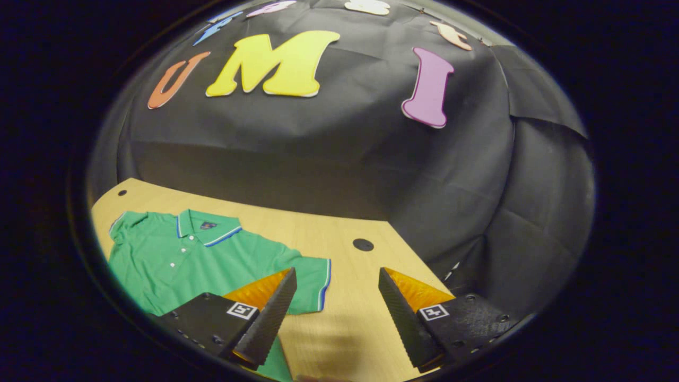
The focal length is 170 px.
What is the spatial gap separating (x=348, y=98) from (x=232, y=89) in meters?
0.324

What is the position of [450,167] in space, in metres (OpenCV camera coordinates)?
(0.332, -0.098, 0.431)

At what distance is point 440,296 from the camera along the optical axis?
7.6cm

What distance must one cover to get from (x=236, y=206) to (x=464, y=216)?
2.449 ft

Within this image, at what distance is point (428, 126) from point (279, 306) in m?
0.500

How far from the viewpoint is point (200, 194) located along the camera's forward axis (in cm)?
40.2

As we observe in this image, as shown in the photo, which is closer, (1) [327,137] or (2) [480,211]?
(1) [327,137]

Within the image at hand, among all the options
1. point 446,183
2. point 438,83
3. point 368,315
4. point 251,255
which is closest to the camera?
point 368,315

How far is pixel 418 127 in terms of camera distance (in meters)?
0.377

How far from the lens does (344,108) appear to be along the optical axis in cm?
34.7

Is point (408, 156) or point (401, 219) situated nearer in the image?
point (408, 156)

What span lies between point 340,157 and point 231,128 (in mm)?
302

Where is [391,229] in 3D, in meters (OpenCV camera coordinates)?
(0.155, 0.118, 0.498)

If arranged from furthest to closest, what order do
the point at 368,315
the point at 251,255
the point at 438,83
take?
the point at 438,83 → the point at 251,255 → the point at 368,315

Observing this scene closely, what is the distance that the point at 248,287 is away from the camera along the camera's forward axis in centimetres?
9.1

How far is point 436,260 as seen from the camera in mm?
543

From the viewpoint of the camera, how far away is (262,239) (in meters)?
0.324

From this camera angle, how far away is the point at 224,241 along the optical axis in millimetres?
274

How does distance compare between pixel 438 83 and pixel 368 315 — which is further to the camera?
pixel 438 83

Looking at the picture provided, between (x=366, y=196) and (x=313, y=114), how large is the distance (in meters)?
0.285

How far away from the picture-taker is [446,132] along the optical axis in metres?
0.385

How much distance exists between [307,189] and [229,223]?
22.6cm

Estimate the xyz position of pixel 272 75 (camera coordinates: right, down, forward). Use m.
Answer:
(-0.177, -0.350, 0.298)
